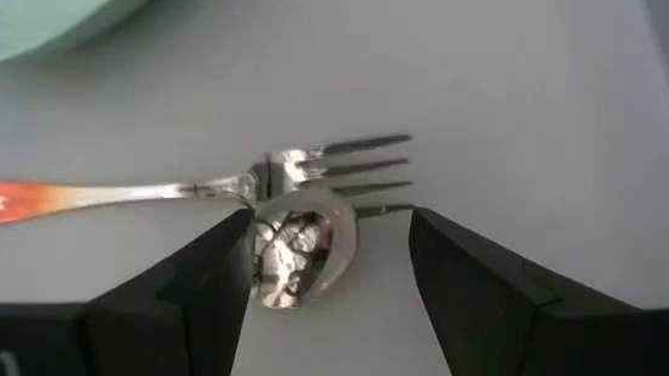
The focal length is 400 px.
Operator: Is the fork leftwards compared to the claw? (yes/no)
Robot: Yes
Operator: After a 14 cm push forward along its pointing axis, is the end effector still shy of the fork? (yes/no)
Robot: No
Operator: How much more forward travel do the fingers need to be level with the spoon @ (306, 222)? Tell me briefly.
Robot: 1.4 cm in the pointing direction.
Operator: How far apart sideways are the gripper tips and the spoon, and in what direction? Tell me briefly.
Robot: Best guess: 0.8 cm to the left.
